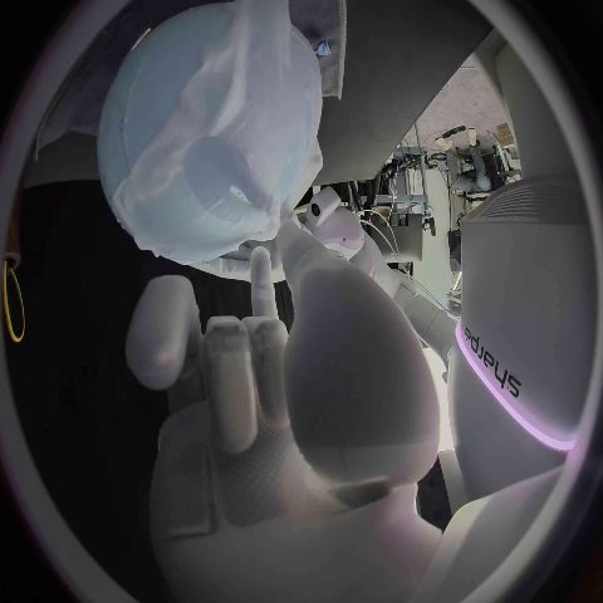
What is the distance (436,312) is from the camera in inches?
14.12

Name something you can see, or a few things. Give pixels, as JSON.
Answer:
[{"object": "translucent sheet mask", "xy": [265, 106]}, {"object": "pale blue balloon", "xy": [175, 151]}]

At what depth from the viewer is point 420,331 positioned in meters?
0.37

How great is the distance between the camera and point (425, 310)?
0.37 metres

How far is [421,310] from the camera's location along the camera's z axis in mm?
376
